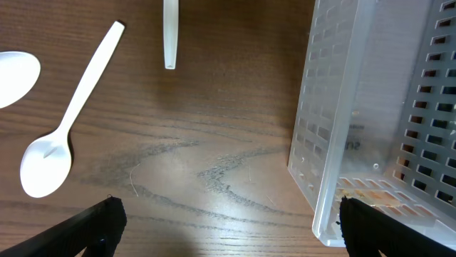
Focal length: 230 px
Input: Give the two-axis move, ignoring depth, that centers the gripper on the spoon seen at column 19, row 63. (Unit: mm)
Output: Left: 163 mm / up: 39 mm
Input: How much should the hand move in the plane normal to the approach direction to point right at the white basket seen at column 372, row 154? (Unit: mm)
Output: Right: 140 mm / down: 49 mm
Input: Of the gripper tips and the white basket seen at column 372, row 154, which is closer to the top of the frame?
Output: The white basket seen at column 372, row 154
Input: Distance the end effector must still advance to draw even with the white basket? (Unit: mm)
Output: 120 mm
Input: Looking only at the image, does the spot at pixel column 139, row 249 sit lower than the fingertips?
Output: Yes
